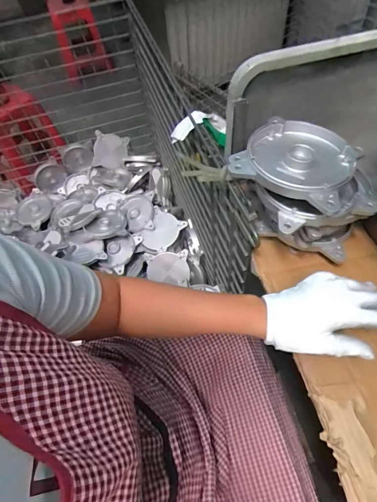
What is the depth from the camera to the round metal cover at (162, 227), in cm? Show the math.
Edge pixels: (172, 214), (149, 249)
Physical size across the line of sight ≈ 14.1 cm
Size in pixels = √((172 - 149)² + (249 - 214)²) = 42 px
Focal length ≈ 320 px
Distance from the camera = focal length × physical size / size in pixels = 320 × 14.1 / 42 = 107.4 cm
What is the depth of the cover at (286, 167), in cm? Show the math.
Edge pixels: (229, 157), (343, 205)
Physical size across the line of sight ≈ 17.2 cm
Size in pixels = √((343 - 229)² + (205 - 157)²) = 124 px
Distance from the camera = focal length × physical size / size in pixels = 320 × 17.2 / 124 = 44.4 cm
